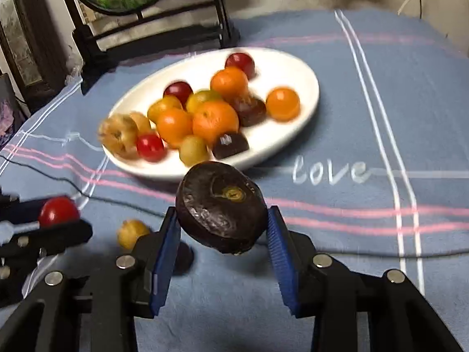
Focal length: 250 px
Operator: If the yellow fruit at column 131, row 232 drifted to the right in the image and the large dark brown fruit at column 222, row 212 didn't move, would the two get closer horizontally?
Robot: Yes.
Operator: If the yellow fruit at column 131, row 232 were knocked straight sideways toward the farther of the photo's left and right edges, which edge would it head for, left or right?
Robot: Right.
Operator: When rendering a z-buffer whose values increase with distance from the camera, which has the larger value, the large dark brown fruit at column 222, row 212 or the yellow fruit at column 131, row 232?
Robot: The yellow fruit.
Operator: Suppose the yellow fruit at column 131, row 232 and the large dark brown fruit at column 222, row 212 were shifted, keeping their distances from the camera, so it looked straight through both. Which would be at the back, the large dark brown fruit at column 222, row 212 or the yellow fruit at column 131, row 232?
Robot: The yellow fruit.
